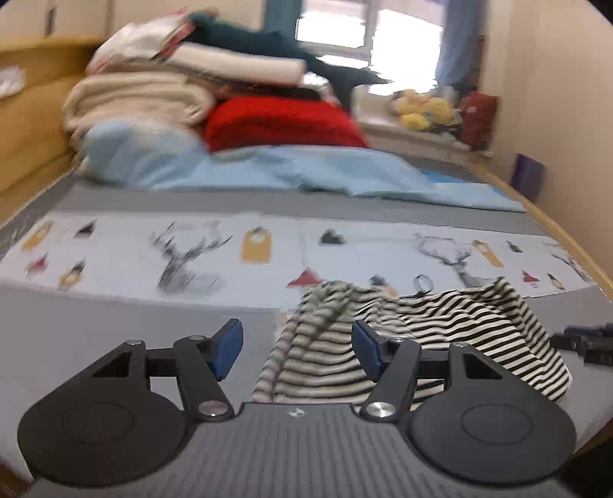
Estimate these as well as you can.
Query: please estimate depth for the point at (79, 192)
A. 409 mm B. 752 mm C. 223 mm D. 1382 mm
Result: B
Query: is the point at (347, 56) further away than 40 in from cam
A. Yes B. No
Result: A
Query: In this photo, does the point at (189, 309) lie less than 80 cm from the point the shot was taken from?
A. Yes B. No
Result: A
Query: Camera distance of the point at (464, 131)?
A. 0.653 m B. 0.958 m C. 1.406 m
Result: C
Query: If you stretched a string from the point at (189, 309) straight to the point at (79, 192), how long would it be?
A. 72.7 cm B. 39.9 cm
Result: A
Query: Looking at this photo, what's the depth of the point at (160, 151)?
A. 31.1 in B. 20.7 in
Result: A
